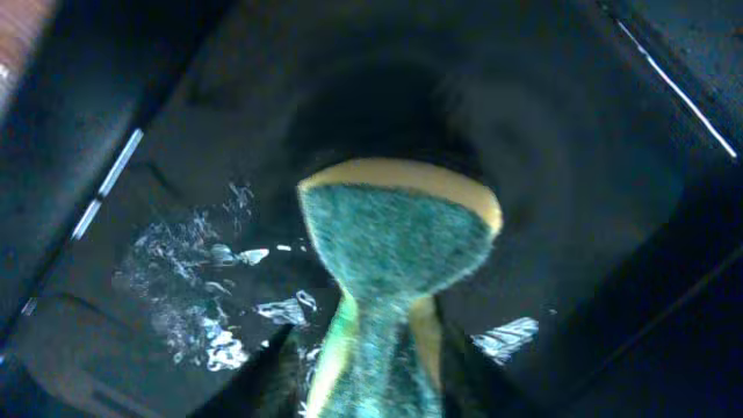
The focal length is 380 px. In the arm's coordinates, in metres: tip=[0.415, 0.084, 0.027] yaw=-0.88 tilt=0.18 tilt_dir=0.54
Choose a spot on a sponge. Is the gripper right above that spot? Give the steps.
Sponge: at (395, 243)
Going straight down, the gripper lands at: (368, 338)
Offset right in the image ≈ 0.005 m
Offset up in the image ≈ 0.027 m
Image right, in the arm's axes = (cos(yaw), sin(yaw)) = (cos(-0.88), sin(-0.88)) = (0.637, -0.771)
Image up, in the arm's axes = (-sin(yaw), cos(yaw)) = (0.771, 0.637)
Move = offset right × image right + offset up × image up = 0.005 × (0.637, -0.771) + 0.027 × (0.771, 0.637) = (0.024, 0.013) m
Goal = tip + move = (0.415, 0.084) + (0.024, 0.013) = (0.439, 0.097) m
Distance to move = √(0.024² + 0.013²) = 0.027 m
Lined up (within 0.02 m)? 0.027 ≥ 0.02, so no
